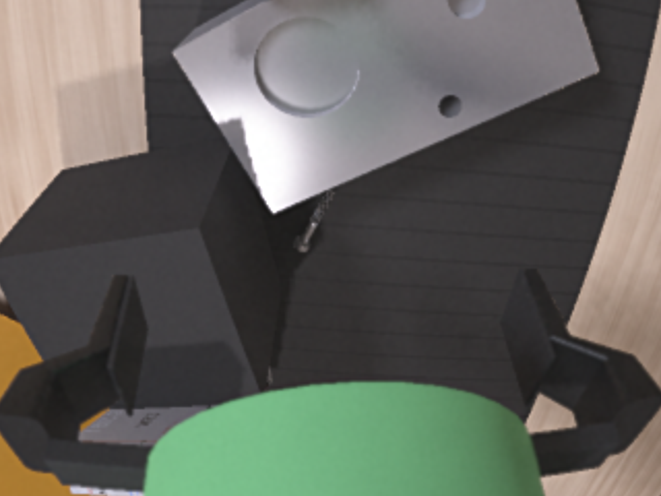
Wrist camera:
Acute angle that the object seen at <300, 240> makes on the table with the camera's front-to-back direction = 24°
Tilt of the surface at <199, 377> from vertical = 90°
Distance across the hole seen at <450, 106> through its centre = 0.8 centimetres
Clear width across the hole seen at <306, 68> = 3.6 centimetres
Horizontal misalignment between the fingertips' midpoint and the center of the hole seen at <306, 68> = 3.8 centimetres
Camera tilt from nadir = 34°
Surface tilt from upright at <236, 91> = 90°
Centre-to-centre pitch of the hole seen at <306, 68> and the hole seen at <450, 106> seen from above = 5.1 centimetres
